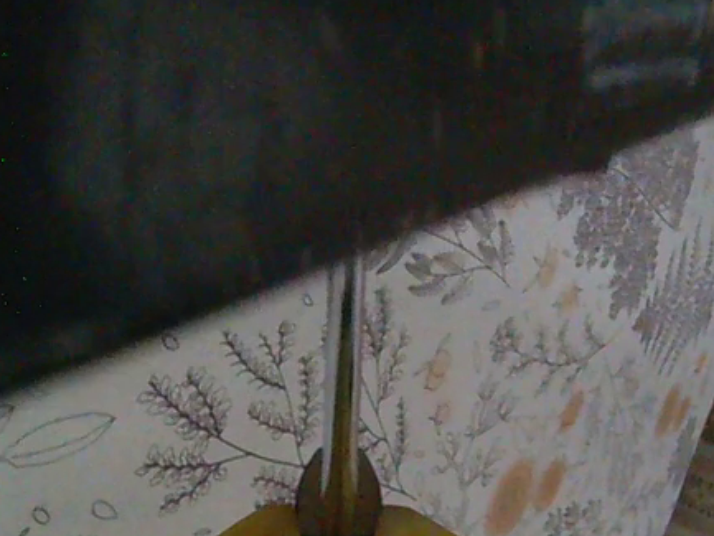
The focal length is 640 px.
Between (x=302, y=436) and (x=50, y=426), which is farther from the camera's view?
(x=302, y=436)

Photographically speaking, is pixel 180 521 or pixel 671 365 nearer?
pixel 180 521

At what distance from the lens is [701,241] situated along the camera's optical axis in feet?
1.288

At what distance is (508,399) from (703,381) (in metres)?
0.323

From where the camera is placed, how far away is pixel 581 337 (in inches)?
11.40

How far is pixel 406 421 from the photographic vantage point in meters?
0.201

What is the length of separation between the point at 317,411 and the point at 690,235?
0.957 feet

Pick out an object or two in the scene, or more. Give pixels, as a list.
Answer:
- thin key [342, 363]

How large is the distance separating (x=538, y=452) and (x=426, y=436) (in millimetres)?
101

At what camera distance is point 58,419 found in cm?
11.4

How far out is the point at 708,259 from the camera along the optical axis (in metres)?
0.413

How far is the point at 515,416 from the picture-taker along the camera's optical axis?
26.0 centimetres

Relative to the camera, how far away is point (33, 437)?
4.37 inches

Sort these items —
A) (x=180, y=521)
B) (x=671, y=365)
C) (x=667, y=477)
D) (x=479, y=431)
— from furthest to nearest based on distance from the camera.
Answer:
(x=667, y=477) → (x=671, y=365) → (x=479, y=431) → (x=180, y=521)

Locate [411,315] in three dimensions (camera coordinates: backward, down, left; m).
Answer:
(-0.188, 0.014, -0.016)

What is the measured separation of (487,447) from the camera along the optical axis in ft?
0.813

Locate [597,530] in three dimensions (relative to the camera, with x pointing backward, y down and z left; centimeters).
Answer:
(-38.9, 16.2, -14.8)

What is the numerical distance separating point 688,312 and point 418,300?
0.296 meters
